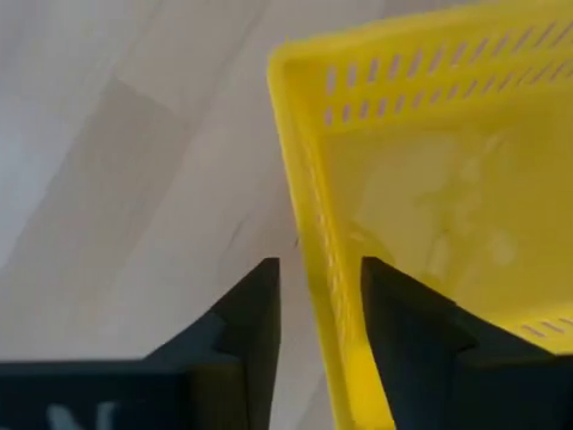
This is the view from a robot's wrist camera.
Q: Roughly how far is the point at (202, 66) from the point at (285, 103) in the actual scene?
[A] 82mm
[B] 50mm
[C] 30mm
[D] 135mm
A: [A]
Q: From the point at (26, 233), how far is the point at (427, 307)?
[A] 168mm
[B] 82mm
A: [A]
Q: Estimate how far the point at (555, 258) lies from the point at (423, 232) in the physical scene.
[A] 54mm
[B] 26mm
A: [A]
